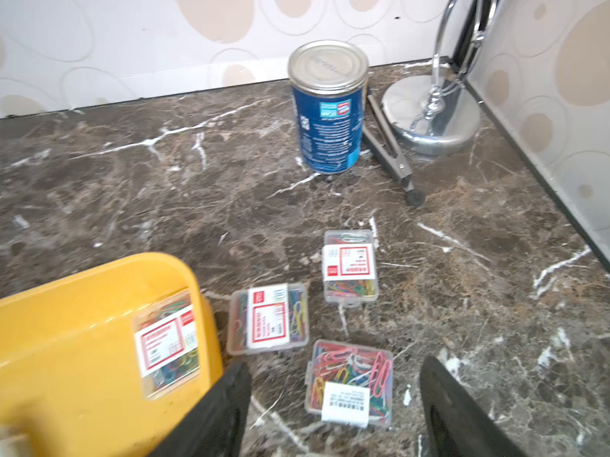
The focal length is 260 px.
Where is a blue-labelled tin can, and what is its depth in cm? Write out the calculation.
Location: (329, 106)
Opposite edges: (294, 103), (364, 110)
Apparent size = sqrt((364 - 294)**2 + (110 - 103)**2) = 70 px
True size ~ 7.4 cm
Depth = focal length * true size / apparent size = 260 * 7.4 / 70 = 27.5 cm
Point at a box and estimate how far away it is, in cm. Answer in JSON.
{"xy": [349, 379], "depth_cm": 20.8}
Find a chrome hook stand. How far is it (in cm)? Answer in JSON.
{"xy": [430, 119], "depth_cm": 36.2}
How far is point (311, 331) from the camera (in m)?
0.246
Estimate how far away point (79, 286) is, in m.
0.203
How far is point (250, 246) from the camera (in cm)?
28.7
